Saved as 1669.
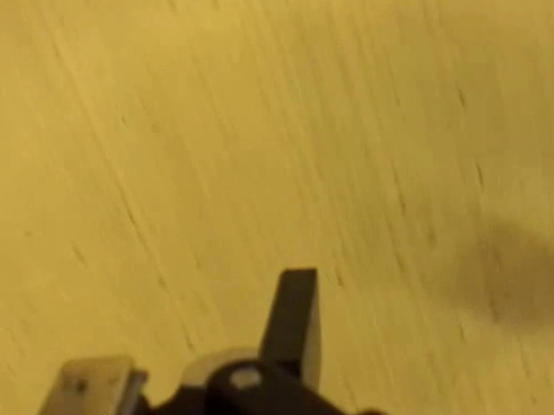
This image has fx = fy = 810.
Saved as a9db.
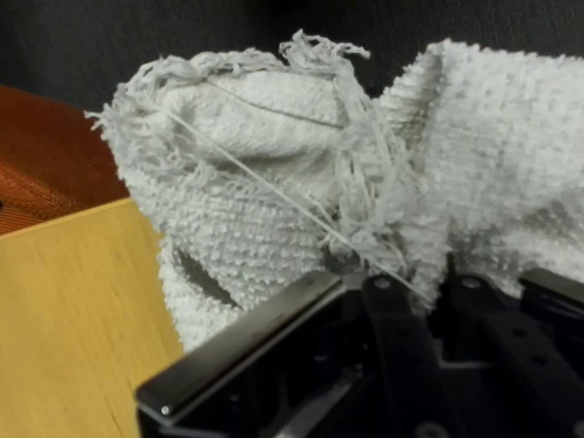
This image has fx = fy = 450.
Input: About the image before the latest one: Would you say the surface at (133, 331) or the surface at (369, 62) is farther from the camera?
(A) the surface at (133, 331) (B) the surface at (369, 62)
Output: (A)
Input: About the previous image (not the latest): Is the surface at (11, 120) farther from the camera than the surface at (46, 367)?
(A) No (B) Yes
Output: (A)
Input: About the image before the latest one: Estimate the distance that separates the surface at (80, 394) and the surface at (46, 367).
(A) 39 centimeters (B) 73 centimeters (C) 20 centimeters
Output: (A)
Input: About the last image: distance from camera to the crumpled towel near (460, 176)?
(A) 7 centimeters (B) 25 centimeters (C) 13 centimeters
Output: (C)
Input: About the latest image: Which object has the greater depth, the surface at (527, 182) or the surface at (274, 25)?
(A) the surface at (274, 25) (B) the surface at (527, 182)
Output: (A)
